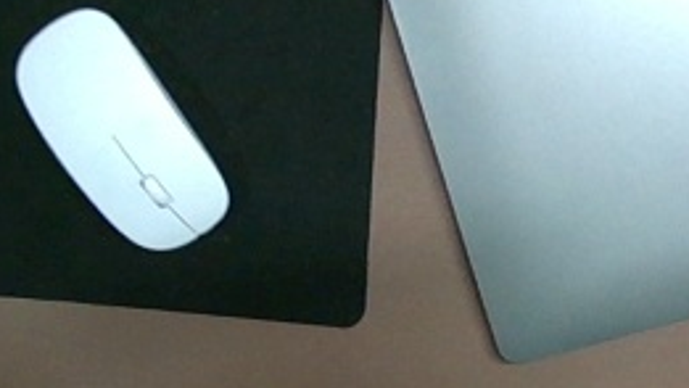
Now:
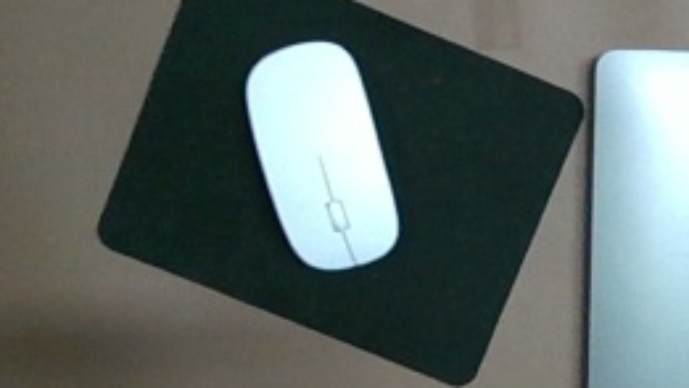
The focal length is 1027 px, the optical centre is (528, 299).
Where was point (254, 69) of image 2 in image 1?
[19, 64]
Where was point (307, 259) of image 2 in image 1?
[147, 245]
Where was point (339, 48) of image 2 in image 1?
[97, 13]
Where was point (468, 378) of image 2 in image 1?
[357, 315]
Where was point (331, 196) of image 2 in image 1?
[141, 173]
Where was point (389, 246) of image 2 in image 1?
[224, 205]
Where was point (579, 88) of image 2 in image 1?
out of view
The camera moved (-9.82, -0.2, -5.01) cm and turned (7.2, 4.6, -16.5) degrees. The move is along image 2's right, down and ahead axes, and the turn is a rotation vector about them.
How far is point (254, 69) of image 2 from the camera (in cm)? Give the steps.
In image 1: (19, 64)
Lens distortion: small
Corrected for the turn = (19, 64) rotated by (-7.2, -4.6, 16.5) degrees = (2, 41)
Disparity in x = 2 − 254 = -252 px
Pixels from centre = 2 − 528 = -526 px
Depth = (focal length × move right − pixels from centre × move ahead) ÷ disparity = (1027 × (-9.82) − (-526) × (-5.01)) ÷ (-252) = (-10085.14 − 2635.26) ÷ (-252) = -12720.4 ÷ (-252) = 50.5 cm
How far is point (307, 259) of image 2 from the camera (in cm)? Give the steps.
In image 1: (147, 245)
Lens distortion: small
Corrected for the turn = (147, 245) rotated by (-7.2, -4.6, 16.5) degrees = (67, 252)
Disparity in x = 67 − 307 = -240 px
Pixels from centre = 67 − 528 = -461 px
Depth = (focal length × move right − pixels from centre × move ahead) ÷ disparity = (1027 × (-9.82) − (-461) × (-5.01)) ÷ (-240) = (-10085.14 − 2309.61) ÷ (-240) = -12394.75 ÷ (-240) = 51.6 cm
